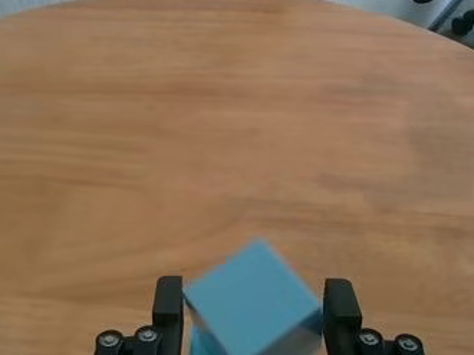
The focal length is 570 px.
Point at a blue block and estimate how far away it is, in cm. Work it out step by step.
Pixel: (259, 314)
Opposite edges: (208, 349), (305, 285)
Span in the image = √((305 - 208)² + (349 - 285)²) = 116 px
Actual span ≈ 3.5 cm
Distance = focal length × actual span / span in the image = 570 × 3.5 / 116 = 17.2 cm
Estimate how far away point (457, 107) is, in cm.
35.7
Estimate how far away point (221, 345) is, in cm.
15.9
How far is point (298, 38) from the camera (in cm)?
42.1
